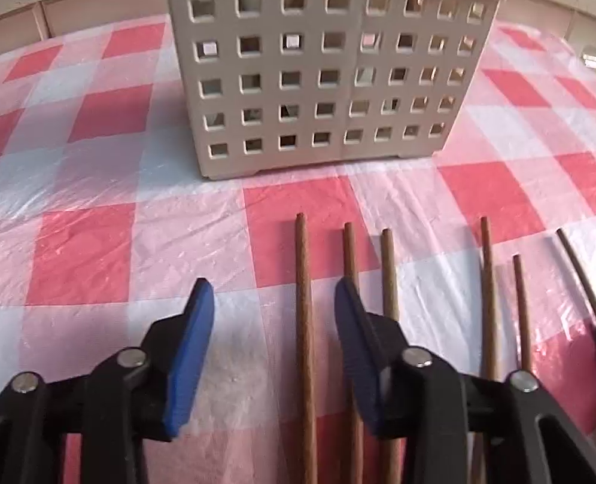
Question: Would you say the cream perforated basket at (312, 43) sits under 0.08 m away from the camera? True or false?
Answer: false

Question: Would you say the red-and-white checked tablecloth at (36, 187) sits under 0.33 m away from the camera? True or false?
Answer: true

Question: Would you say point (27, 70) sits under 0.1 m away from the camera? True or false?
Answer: false

